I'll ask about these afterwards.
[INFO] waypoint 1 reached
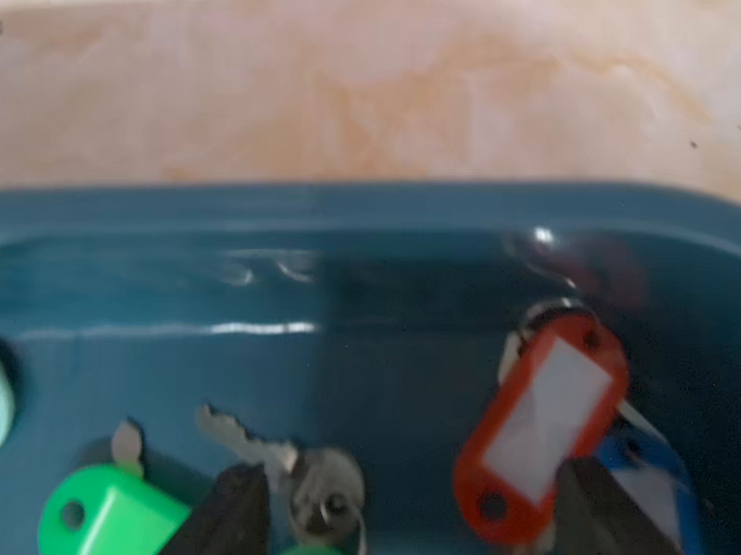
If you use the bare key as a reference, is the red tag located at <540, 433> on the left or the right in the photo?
right
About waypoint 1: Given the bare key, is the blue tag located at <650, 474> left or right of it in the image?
right
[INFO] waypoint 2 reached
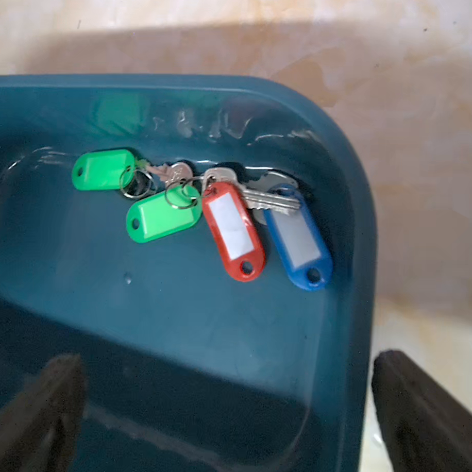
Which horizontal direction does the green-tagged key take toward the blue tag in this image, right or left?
right
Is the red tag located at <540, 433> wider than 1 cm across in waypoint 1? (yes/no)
yes
